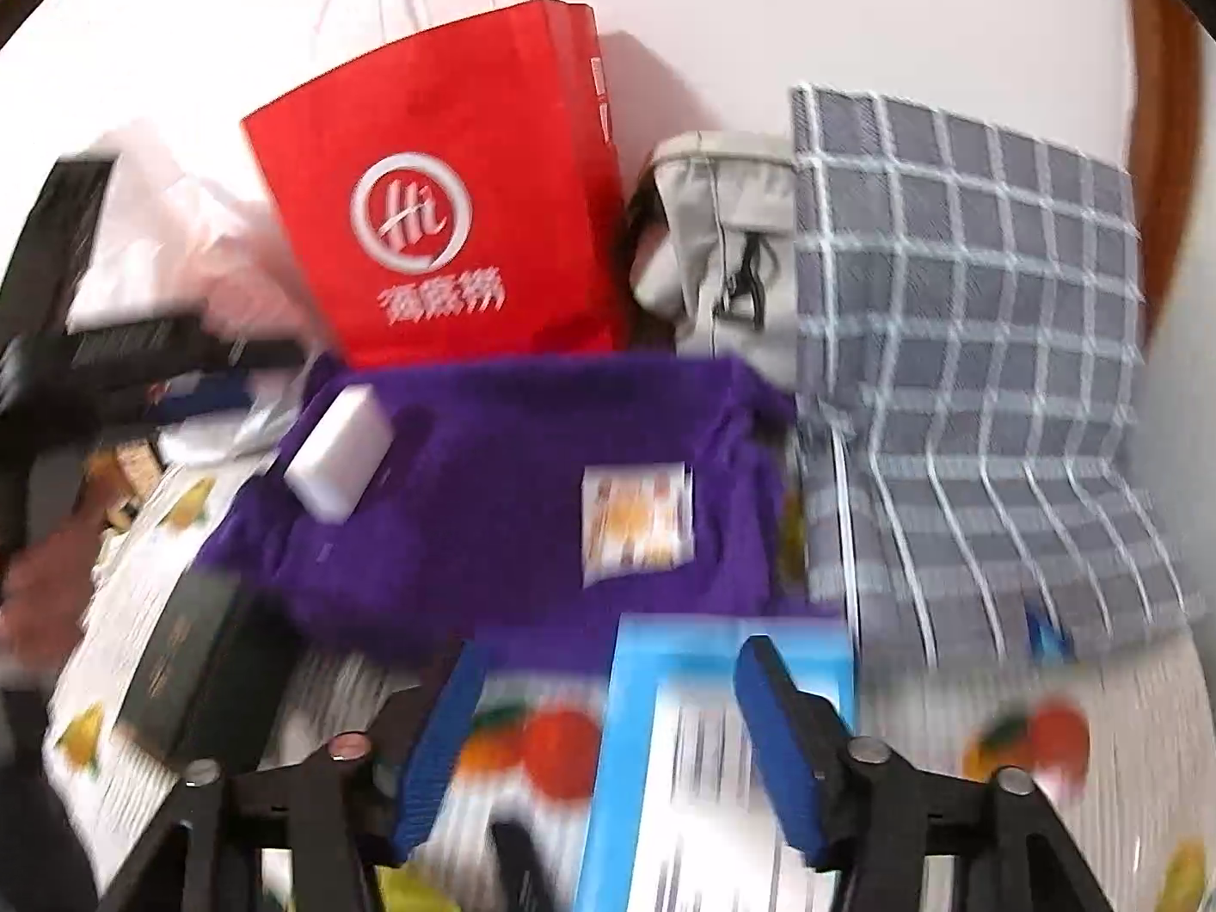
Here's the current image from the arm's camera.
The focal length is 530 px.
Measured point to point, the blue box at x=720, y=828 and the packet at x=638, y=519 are 173 millimetres apart.
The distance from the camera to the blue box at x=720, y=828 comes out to 140 millimetres.
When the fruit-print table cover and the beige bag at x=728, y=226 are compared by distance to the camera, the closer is the fruit-print table cover.
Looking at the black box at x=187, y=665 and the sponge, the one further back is the sponge.
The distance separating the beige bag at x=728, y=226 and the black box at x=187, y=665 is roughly 388 millimetres.
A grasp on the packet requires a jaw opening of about 60 millimetres.
